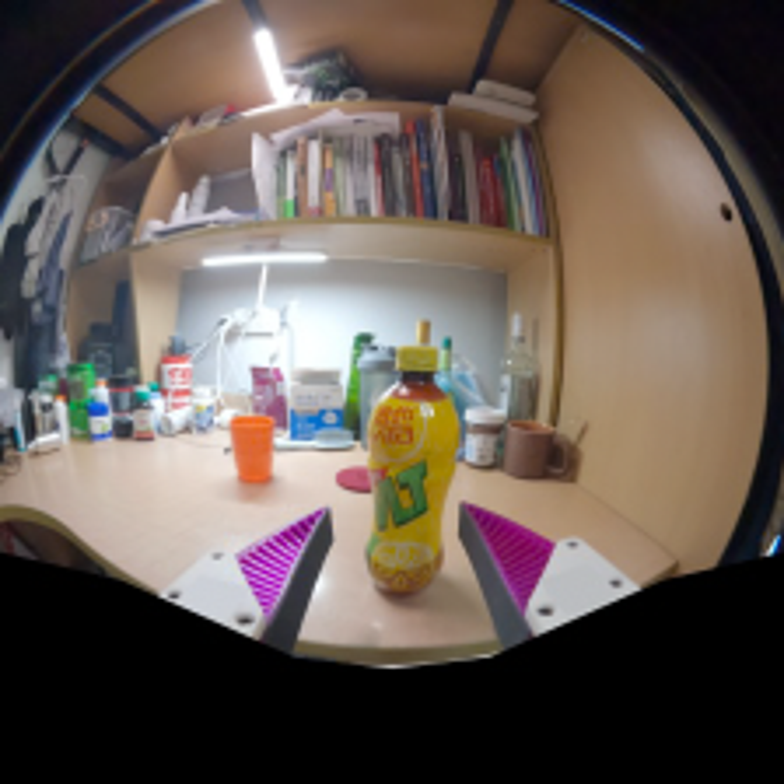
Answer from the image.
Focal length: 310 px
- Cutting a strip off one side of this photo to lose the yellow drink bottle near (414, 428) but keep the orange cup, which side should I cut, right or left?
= right
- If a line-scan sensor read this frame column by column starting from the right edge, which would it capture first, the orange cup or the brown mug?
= the brown mug
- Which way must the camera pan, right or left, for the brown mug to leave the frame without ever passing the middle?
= left
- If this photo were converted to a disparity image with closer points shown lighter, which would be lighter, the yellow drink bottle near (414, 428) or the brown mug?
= the yellow drink bottle
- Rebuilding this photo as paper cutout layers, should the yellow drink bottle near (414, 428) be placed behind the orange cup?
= no
